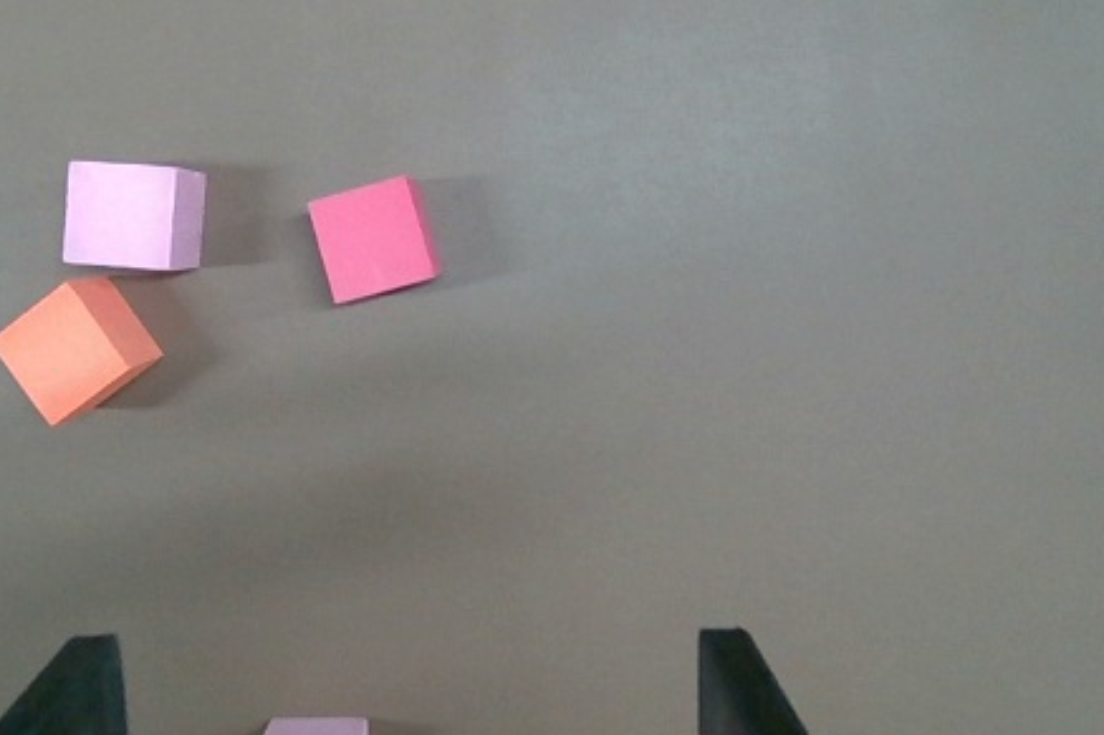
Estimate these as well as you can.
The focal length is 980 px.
If a scanner read this picture from top to bottom, which of the purple block seen at (132, 210) or the orange block seen at (77, 347) would get scanned last?
=> The orange block.
If I poke the orange block seen at (77, 347) on its right side, will it slide toward the centre of the photo?
=> No.
